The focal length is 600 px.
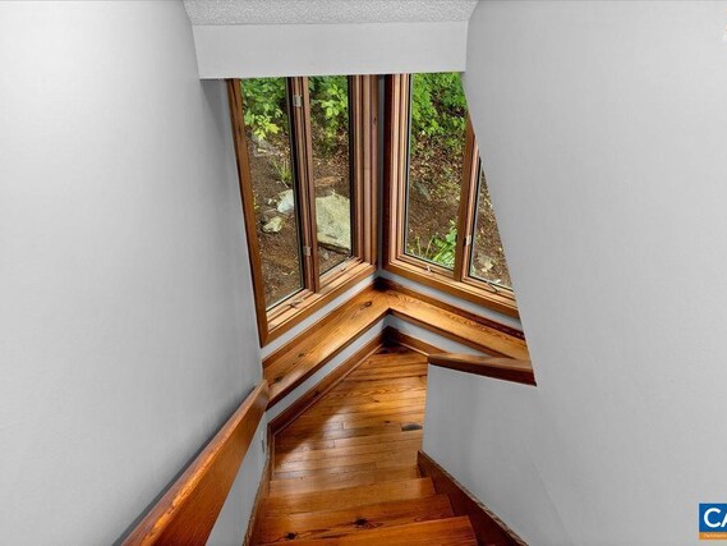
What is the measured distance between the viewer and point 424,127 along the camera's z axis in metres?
3.67

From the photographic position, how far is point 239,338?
7.99ft

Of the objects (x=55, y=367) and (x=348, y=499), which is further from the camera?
(x=348, y=499)

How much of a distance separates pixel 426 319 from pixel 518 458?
2.15m

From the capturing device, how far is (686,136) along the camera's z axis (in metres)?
0.81

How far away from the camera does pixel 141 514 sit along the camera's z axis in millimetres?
1155

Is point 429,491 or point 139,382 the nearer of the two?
point 139,382

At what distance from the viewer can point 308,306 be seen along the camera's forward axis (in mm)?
3660

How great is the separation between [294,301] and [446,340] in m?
1.05

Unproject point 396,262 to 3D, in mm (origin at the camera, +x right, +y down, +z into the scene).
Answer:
(228, -70, 4132)

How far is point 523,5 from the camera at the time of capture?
4.36 ft

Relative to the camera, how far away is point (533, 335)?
1551mm

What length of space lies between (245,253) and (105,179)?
5.43 feet

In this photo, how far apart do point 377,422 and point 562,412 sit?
2.33m

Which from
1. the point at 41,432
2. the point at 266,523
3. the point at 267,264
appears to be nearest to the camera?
the point at 41,432

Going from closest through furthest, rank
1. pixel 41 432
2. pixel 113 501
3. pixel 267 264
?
pixel 41 432 → pixel 113 501 → pixel 267 264

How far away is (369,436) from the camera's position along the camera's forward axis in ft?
11.7

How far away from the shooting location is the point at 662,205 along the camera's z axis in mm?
882

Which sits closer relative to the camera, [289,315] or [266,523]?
[266,523]

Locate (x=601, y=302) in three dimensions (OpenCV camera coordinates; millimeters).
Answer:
(446, 55, 1123)

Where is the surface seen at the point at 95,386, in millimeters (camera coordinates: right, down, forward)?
(-435, 184, 991)

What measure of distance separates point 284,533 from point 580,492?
131 cm

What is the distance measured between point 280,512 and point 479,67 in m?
1.94
